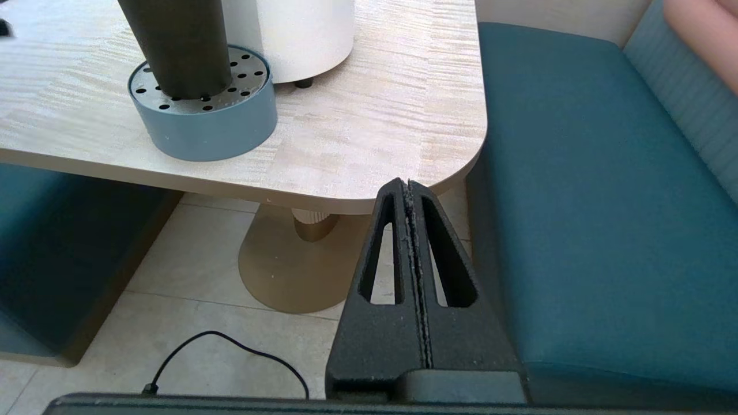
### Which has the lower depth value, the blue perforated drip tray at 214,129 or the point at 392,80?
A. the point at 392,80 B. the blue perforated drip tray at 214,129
B

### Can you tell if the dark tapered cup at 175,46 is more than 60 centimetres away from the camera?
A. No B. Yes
A

